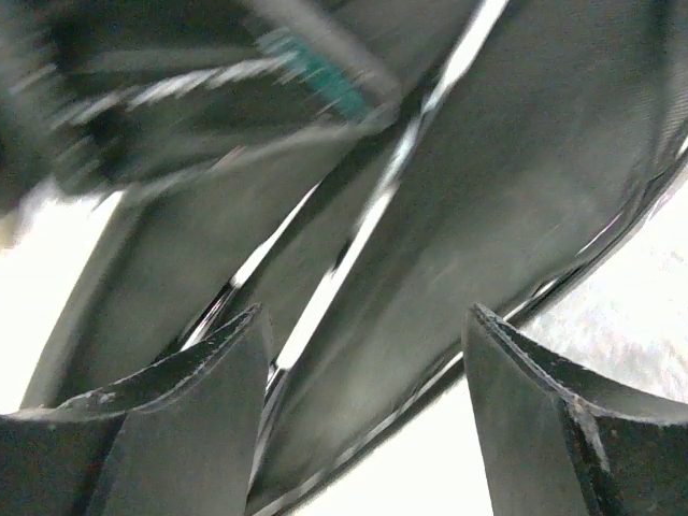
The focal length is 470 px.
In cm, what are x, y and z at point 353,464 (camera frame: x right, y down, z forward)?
(0.5, 9.8, 22.0)

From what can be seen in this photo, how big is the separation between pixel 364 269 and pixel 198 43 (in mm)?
141

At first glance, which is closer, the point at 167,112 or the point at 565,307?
the point at 167,112

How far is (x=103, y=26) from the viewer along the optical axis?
93mm

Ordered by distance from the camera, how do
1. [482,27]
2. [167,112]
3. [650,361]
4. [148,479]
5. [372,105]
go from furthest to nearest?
[482,27] > [650,361] > [372,105] > [167,112] > [148,479]

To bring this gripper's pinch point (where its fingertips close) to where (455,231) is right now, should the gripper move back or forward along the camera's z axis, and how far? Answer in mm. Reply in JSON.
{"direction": "forward", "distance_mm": 63}

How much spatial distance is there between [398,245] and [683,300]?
121mm

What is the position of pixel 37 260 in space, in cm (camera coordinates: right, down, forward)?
(-19.1, 0.2, 30.0)

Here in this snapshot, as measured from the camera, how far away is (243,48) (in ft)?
0.34

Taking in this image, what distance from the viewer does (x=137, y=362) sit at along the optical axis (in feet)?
0.58

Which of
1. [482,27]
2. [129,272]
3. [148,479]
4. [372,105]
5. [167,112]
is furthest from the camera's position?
[482,27]

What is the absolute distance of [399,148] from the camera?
8.37 inches

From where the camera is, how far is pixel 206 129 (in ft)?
0.38

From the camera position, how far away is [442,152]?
21.6 centimetres

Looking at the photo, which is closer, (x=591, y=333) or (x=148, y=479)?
(x=148, y=479)

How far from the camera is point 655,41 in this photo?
7.43 inches

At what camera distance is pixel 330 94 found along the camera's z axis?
0.12m

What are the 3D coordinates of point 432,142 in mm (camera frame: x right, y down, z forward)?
(42, -55, 218)

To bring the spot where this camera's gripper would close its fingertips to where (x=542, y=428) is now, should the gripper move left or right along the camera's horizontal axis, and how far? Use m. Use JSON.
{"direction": "right", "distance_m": 0.027}

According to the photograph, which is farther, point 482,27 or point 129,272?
point 482,27

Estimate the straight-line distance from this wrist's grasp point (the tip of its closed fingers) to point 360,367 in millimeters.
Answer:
81

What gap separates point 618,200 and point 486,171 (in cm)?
5.7

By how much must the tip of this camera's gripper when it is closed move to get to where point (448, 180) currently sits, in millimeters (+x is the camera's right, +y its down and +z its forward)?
(42, -54, 65)

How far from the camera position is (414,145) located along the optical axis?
0.22 m

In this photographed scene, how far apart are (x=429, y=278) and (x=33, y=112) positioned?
0.537 ft

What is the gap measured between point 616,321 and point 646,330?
1.2cm

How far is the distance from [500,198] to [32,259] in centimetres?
28.3
